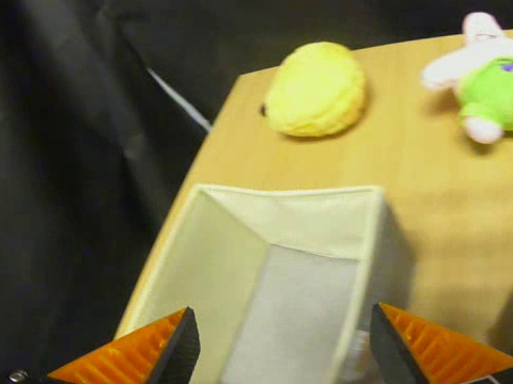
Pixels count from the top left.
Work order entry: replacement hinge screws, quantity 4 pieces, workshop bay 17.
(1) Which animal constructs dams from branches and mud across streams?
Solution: The beaver
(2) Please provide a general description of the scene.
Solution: An open cream box stands in the foreground between two orange-and-black gripper fingers. Behind it are a rounded yellow plush object and, at the right edge, a soft toy with green, white and pink parts. Dark material hangs behind and to the left of the table.
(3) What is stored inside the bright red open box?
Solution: The open box is cream, not red, and no contents are visible.
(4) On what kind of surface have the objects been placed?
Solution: The objects rest on a light wooden tabletop.
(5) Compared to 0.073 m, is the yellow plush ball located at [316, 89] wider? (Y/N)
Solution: Y
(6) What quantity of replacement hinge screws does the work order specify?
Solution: 4 pieces
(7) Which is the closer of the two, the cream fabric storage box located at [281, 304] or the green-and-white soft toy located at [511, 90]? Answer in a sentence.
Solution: In the depth comparison of the cream fabric storage box located at [281, 304] and the green-and-white soft toy located at [511, 90], the closer one is the green-and-white soft toy.
